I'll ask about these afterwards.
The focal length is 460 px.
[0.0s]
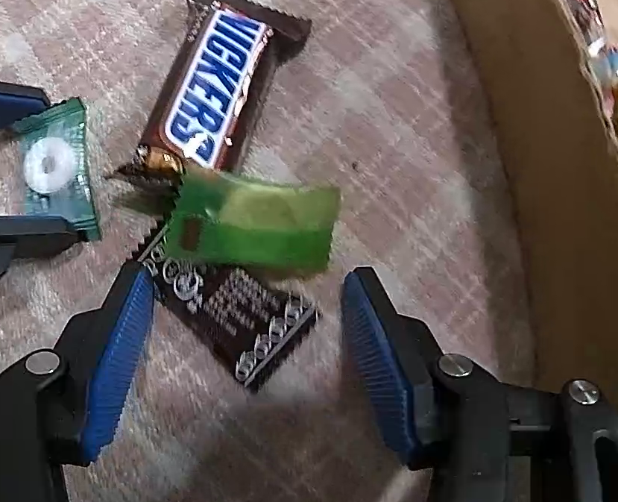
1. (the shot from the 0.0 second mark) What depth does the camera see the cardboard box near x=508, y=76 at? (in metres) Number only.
0.122
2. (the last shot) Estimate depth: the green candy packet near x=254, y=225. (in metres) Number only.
0.114
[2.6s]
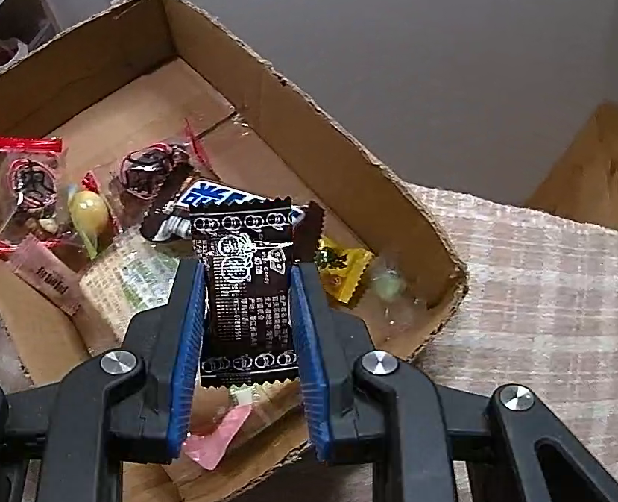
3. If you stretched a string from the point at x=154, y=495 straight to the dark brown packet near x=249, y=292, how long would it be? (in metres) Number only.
0.119
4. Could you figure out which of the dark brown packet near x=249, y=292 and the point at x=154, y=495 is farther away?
point at x=154, y=495
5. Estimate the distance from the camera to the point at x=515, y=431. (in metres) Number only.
0.067
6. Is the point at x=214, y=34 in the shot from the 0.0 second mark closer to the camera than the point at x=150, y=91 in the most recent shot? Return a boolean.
true
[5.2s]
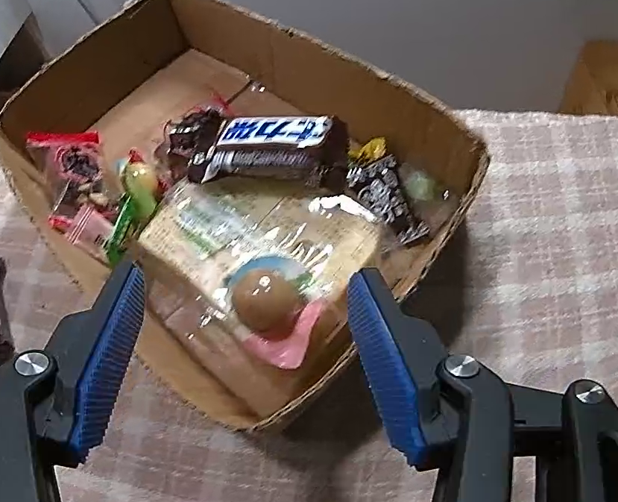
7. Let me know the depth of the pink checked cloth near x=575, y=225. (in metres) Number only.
0.242
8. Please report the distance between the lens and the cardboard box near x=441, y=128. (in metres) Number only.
0.215
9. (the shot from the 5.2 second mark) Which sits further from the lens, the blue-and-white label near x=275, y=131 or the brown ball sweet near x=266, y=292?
blue-and-white label
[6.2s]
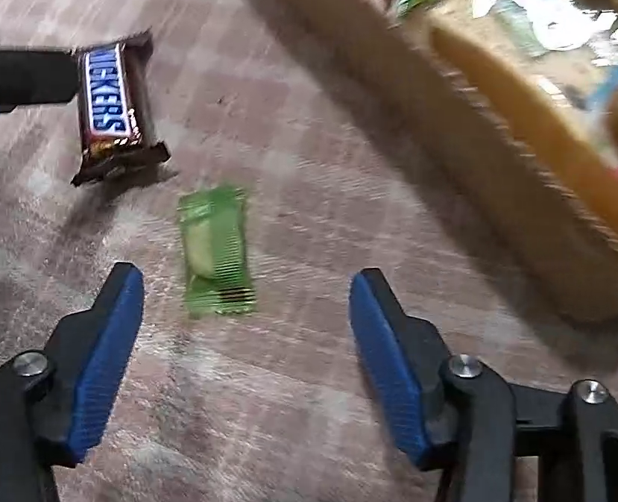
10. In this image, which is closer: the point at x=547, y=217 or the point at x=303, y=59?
point at x=547, y=217
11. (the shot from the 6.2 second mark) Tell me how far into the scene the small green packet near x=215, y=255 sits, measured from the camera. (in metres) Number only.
0.159
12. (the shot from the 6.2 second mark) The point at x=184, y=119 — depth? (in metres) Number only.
0.178
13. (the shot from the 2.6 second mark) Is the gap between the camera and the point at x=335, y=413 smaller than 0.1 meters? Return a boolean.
true
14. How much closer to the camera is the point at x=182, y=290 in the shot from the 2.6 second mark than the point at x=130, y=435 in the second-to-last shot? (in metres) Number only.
0.117
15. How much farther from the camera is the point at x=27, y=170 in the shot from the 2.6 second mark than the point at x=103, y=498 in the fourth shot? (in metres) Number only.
0.078
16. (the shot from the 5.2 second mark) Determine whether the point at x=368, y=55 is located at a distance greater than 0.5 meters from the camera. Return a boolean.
true
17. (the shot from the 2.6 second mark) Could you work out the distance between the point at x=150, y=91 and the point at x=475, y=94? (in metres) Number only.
0.559
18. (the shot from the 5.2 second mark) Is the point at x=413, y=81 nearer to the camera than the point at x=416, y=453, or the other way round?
point at x=416, y=453
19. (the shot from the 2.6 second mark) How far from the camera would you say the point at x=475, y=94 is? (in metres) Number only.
0.674
